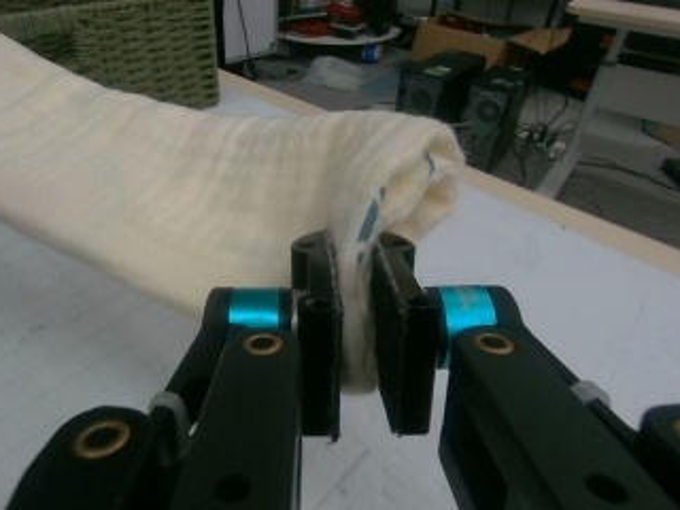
Input: Who's farther from the camera here, the spot at pixel (307,43) or the spot at pixel (534,109)?
Output: The spot at pixel (307,43) is the more distant one.
Input: What's the z-distance of the spot at pixel (324,83) from the camera?
Output: Roughly 2.57 m from the viewpoint.
Input: Looking at this photo, what's the depth of the spot at pixel (547,149)?
Output: 2.04 m, roughly.
